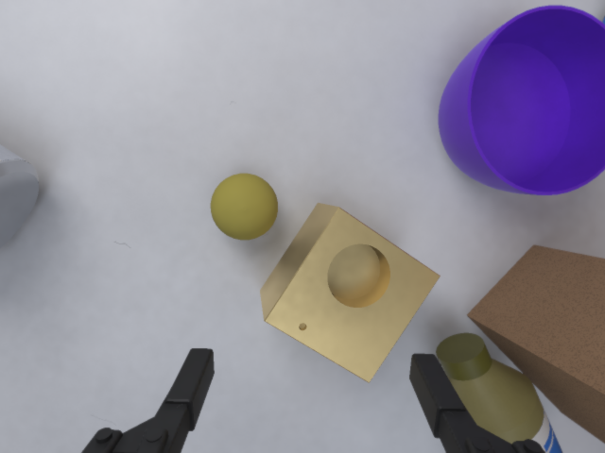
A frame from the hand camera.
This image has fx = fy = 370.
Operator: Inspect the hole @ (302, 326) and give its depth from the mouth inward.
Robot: About 3 mm
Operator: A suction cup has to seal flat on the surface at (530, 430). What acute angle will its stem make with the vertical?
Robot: About 13 degrees
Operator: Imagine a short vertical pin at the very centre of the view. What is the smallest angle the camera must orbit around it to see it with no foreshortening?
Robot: About 79 degrees
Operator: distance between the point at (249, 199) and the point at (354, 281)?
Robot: About 76 mm
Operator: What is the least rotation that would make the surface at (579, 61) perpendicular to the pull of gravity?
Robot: About 81 degrees
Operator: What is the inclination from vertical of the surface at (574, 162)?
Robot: About 8 degrees
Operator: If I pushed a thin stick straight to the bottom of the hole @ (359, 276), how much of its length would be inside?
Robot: About 15 mm
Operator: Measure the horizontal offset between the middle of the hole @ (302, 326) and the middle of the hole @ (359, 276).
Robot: About 40 mm
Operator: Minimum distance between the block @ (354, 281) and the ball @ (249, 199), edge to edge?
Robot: About 19 mm
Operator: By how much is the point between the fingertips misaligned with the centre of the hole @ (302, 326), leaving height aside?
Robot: About 3 mm
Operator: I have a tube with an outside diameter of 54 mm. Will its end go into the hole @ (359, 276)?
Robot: No
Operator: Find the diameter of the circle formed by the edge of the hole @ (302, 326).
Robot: About 4 mm
